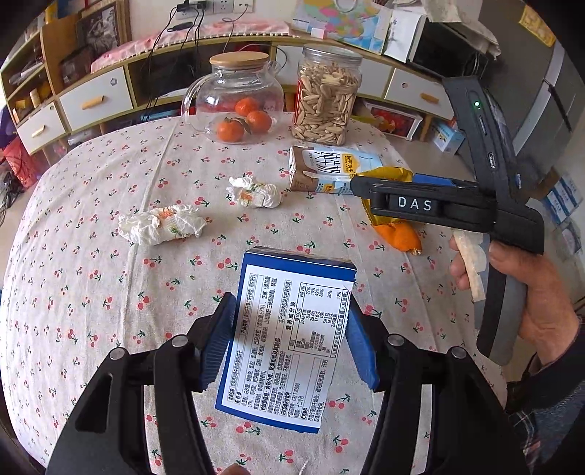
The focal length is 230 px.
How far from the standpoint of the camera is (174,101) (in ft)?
2.149

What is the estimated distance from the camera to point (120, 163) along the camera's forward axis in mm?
258

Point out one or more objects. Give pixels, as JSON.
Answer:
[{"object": "table", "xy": [73, 292]}]

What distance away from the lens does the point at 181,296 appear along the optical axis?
18.4 centimetres

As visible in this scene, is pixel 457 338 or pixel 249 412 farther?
pixel 457 338

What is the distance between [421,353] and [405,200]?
0.088 metres

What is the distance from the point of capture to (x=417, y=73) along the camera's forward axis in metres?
0.633

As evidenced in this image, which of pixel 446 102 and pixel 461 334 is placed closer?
pixel 461 334

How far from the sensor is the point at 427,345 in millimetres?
177

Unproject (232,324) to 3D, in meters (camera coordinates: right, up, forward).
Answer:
(-0.027, -0.041, 0.104)

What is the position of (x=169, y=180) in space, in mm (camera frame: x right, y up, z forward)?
(-149, 78, 250)

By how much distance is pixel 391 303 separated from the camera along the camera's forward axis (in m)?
0.199

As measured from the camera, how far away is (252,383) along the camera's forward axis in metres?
0.094

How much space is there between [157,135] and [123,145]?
0.068 m

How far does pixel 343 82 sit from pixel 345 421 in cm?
37.0

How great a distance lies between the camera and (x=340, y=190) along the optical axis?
0.254 meters

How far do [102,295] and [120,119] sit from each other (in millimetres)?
896
